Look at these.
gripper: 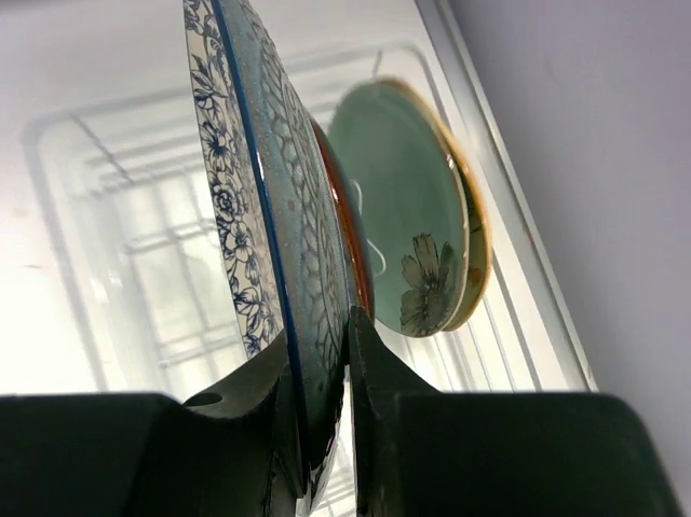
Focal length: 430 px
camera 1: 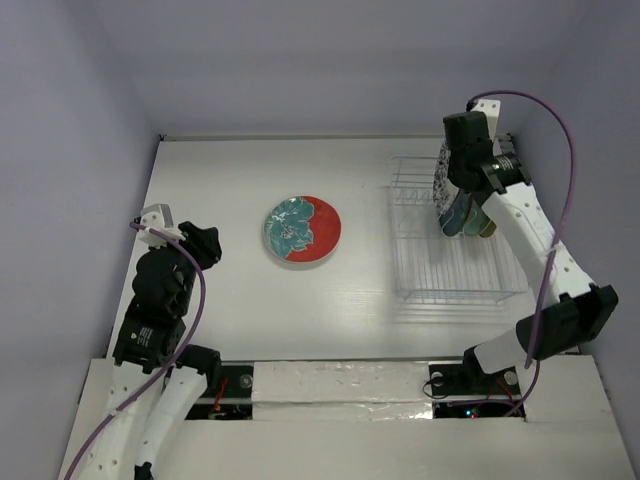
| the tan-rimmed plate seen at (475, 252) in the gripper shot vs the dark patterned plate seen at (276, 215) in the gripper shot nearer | dark patterned plate |
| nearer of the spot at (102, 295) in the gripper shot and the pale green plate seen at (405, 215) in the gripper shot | pale green plate seen at (405, 215) in the gripper shot |
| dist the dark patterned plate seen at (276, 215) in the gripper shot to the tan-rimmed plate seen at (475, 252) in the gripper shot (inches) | 7.1 |
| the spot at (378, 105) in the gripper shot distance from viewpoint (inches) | 11.7 |
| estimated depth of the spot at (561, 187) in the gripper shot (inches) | 17.4 |
